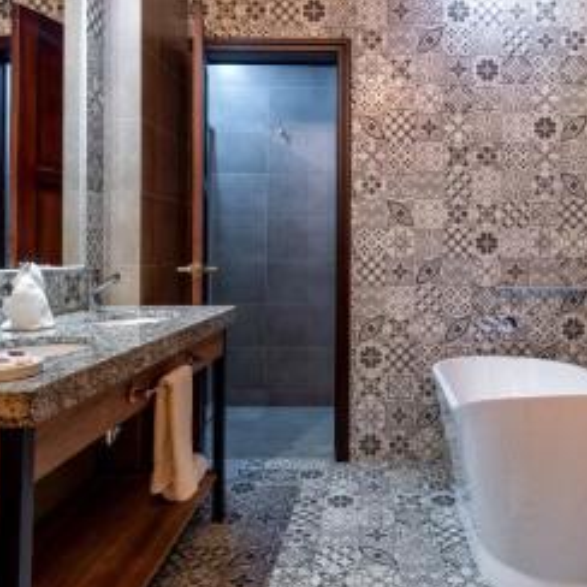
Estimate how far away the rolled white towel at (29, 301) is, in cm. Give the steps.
Opposite edges: (29, 262), (29, 331)
True size: about 18.9 cm
Size in the image = 331 - 262 = 69 px
Focal length: about 610 px
Depth = focal length * true size / size in the image = 610 * 18.9 / 69 = 167.1 cm
